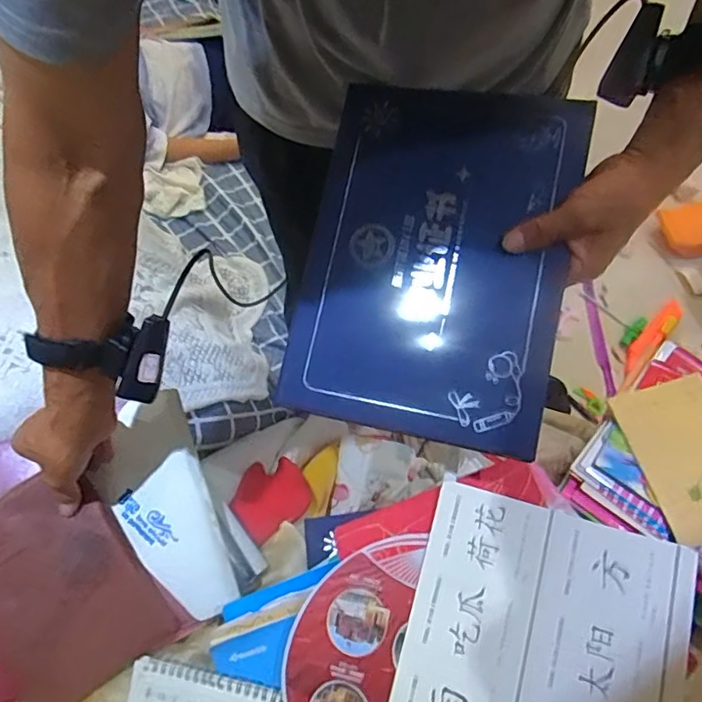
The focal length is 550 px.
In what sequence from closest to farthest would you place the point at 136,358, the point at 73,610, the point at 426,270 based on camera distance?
the point at 136,358 → the point at 426,270 → the point at 73,610

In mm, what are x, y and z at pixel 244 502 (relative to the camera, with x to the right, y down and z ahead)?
(-152, 216, 786)

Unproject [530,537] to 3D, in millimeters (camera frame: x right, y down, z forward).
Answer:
(165, 172, 509)

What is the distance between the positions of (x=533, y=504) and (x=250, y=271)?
3.115 feet

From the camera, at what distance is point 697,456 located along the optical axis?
651 mm

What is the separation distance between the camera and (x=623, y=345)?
1.80 meters

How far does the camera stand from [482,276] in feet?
1.57

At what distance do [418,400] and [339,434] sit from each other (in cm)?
55.8

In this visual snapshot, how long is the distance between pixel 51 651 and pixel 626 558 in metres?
0.55

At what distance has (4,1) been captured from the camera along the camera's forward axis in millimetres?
261

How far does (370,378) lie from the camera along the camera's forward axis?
487 millimetres

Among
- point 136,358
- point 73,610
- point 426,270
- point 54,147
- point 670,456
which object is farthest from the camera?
point 670,456

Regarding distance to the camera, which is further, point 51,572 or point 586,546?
point 51,572

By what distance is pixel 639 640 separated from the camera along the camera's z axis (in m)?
0.47

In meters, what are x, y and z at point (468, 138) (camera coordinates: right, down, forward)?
(0.107, -0.193, 0.501)

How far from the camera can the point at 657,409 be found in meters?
0.69

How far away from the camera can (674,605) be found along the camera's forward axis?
477 millimetres

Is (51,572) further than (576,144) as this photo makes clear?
Yes

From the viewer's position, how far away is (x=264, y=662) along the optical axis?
1.703ft

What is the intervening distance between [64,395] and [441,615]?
379 millimetres

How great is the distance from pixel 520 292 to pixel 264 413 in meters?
0.63

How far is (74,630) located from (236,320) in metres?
0.76

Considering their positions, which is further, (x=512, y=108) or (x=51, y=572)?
(x=51, y=572)
